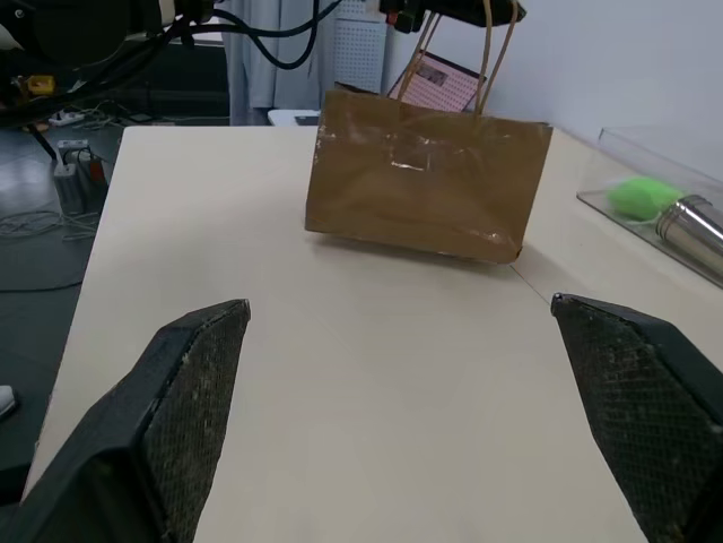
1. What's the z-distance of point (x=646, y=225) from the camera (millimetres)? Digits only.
514
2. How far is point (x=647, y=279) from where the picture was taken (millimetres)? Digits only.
446
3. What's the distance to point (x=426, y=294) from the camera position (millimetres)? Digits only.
391
